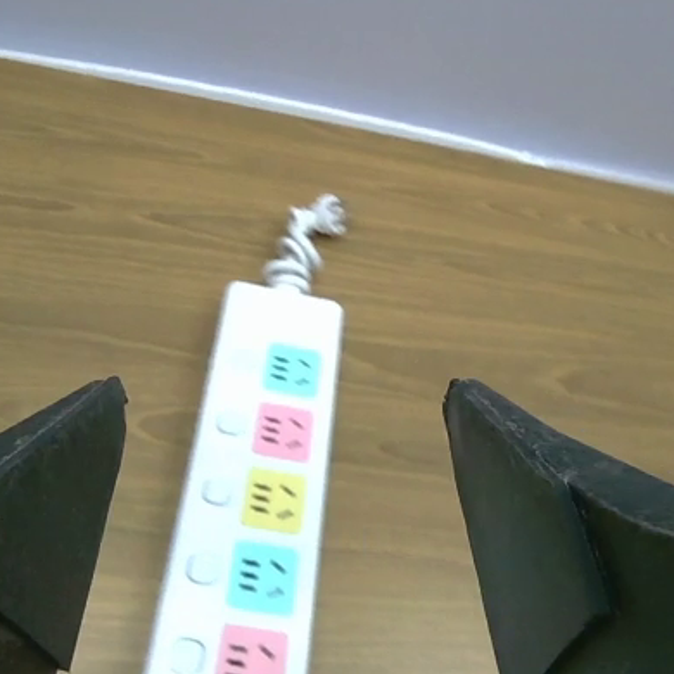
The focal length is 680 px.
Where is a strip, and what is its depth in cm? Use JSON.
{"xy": [256, 531], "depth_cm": 36.3}
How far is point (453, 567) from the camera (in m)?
0.406
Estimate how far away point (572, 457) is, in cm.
9.7
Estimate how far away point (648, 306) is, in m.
0.569
